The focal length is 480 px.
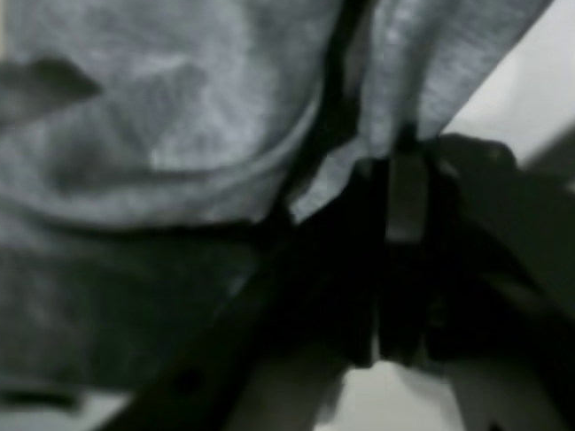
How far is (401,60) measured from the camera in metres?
0.098

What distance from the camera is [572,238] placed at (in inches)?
4.30

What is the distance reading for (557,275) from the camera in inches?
4.57

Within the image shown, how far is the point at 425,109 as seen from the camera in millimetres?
106

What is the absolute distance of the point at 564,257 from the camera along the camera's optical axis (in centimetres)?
11.3

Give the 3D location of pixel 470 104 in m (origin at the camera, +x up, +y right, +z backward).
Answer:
(0.027, 0.044, -0.111)

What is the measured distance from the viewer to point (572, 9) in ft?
0.287

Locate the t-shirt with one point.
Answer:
(171,50)

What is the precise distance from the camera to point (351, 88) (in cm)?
12.7

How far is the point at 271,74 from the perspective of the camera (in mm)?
125
